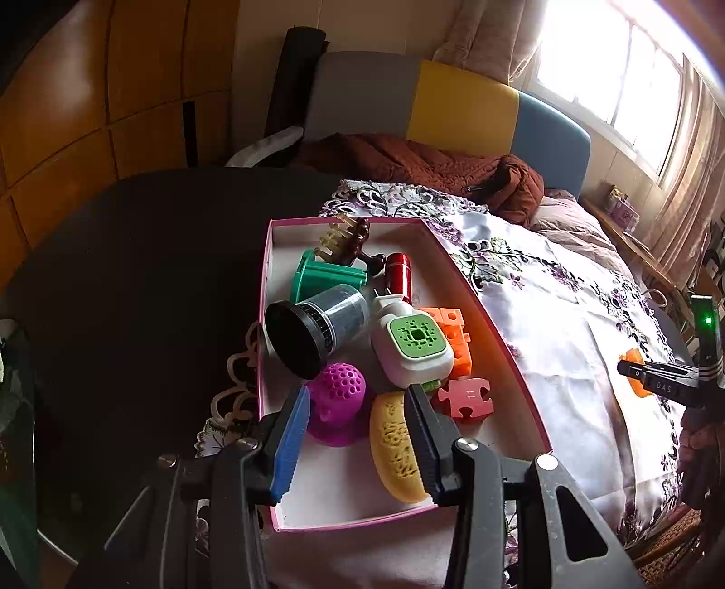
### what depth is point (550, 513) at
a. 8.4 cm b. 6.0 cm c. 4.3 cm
c

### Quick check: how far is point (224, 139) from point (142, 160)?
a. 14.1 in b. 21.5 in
b

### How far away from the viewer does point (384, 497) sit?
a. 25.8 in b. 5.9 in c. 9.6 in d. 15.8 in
b

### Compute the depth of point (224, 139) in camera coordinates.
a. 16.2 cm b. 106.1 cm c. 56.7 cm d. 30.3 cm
b

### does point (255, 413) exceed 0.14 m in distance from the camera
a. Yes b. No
a

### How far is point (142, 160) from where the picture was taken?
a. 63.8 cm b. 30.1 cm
a

